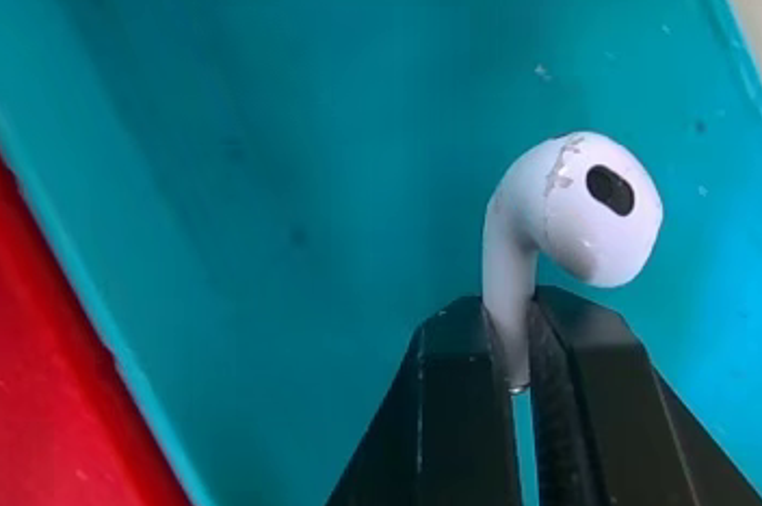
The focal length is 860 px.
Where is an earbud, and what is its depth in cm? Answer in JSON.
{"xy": [579, 200], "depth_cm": 8.8}
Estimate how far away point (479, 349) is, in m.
0.08
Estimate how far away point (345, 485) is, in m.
0.07
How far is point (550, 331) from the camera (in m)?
0.08
